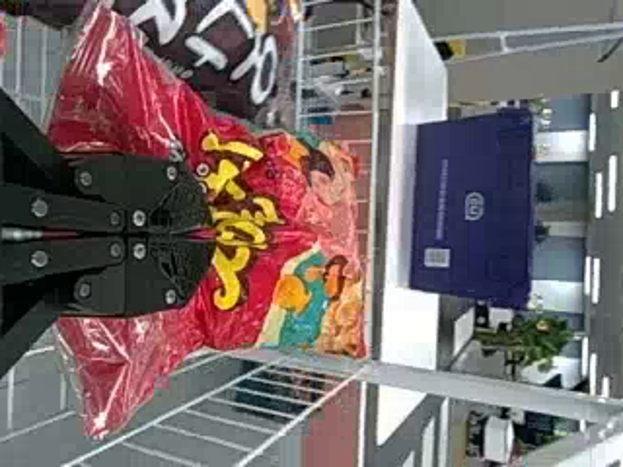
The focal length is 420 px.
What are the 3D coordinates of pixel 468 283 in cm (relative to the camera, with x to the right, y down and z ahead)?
(42.9, 13.6, 111.9)

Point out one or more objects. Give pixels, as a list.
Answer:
- red bag [257, 183]

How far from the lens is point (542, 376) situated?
723.7 cm

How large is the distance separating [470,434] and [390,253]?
23.271 ft

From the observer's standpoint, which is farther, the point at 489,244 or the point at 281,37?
the point at 489,244

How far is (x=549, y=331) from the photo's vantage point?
7227mm

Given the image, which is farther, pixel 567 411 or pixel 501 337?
pixel 501 337

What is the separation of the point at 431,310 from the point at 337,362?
1142mm

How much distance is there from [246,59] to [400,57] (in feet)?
3.02

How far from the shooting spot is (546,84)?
2.07 m

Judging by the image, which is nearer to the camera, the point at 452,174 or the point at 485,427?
the point at 452,174

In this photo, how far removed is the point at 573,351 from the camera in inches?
299.74

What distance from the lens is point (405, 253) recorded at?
3.875 ft

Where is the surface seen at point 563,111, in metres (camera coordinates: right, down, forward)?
(4.703, -2.277, 7.400)

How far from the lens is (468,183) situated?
114.0 cm

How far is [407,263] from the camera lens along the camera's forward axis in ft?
3.96

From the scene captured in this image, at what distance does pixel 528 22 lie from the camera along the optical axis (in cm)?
182.4

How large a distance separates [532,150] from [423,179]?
0.998 feet
